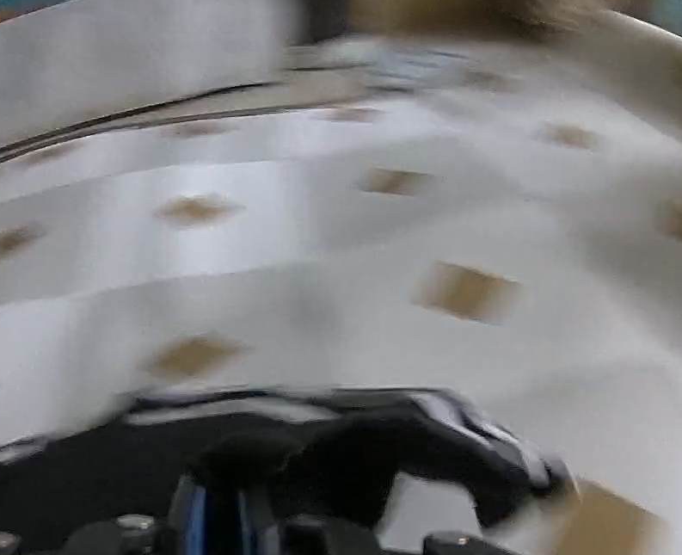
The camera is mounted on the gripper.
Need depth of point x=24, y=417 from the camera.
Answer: 346 mm
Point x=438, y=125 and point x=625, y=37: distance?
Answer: 262 mm
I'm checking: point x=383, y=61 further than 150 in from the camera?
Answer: no
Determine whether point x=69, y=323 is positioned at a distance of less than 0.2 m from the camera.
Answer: no
